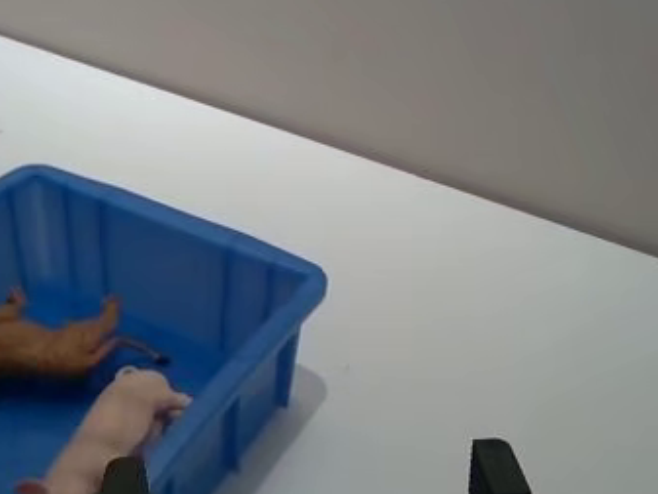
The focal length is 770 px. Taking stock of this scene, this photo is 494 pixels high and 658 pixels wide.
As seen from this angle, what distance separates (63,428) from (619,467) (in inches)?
10.42

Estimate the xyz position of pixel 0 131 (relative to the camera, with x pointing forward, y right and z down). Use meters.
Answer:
(0.571, -0.248, -0.087)

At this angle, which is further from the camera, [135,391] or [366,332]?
[366,332]

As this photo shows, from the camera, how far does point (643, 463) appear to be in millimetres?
376

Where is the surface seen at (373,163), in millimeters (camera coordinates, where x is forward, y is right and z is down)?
(600, 34, -64)

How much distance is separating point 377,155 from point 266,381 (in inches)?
11.80

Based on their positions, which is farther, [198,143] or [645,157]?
[198,143]

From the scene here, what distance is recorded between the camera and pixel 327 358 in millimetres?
409

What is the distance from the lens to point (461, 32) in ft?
1.751

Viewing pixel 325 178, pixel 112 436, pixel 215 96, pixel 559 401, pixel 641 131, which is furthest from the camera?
pixel 215 96

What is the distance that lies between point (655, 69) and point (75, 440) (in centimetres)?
40.4

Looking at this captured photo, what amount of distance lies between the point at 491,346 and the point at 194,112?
1.071 ft

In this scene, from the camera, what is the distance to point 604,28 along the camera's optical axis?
493 mm

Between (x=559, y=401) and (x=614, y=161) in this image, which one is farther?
(x=614, y=161)

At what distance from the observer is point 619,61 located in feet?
1.637

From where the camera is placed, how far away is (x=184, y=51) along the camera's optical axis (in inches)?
25.26

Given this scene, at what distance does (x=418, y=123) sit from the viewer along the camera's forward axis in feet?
1.900

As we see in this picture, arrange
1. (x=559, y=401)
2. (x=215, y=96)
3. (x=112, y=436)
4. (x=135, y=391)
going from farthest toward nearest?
(x=215, y=96)
(x=559, y=401)
(x=135, y=391)
(x=112, y=436)

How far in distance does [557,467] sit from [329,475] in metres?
0.111

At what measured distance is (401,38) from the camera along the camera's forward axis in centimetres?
55.4

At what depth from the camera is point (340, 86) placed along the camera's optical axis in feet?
1.948

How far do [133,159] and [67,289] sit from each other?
16.5 centimetres

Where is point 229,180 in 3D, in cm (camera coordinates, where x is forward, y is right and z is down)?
(55.1, -7.2, -4.7)
